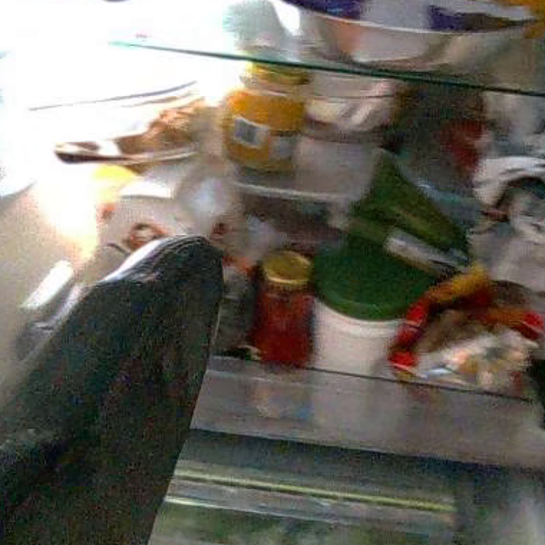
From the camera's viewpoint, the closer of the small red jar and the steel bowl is the steel bowl.
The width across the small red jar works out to 5 cm.
